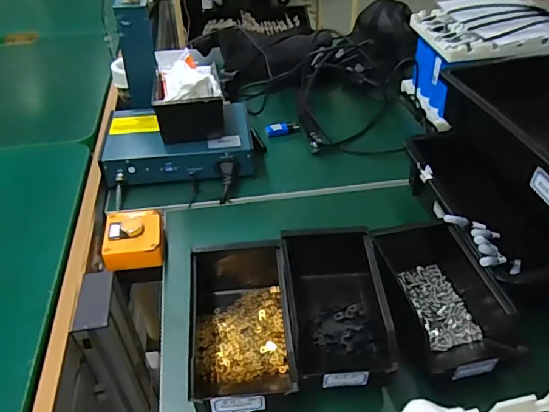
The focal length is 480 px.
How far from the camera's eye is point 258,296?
1.928 ft

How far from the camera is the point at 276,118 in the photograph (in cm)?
95.4

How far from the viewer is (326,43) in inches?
36.20

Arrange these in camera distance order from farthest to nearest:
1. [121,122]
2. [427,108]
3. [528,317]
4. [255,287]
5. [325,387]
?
[427,108] → [121,122] → [255,287] → [528,317] → [325,387]

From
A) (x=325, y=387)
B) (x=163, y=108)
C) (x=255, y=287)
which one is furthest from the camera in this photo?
(x=163, y=108)

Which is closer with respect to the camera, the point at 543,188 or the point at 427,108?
the point at 543,188

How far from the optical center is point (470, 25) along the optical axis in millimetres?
825

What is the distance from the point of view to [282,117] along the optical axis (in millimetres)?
952

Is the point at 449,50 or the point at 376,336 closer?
the point at 376,336

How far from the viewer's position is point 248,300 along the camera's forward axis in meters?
0.584

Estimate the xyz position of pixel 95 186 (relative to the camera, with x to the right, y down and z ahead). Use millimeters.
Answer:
(-262, -28, 698)

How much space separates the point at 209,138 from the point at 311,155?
0.596 ft

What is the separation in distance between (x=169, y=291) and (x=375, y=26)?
2.396ft

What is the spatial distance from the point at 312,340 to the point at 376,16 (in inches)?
29.62

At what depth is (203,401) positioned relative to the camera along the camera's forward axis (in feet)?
1.480

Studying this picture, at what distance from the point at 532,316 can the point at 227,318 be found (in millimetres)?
341

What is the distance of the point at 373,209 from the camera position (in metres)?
0.706

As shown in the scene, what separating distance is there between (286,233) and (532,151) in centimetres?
29.6

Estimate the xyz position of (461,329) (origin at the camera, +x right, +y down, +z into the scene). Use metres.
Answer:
(0.213, 0.140, 0.545)

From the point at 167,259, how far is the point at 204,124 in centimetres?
23.1

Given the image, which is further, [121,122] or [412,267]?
[121,122]

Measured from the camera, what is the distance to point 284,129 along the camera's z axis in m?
0.864

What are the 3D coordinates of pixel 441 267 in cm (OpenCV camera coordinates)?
(21.4, 7.9, 61.2)
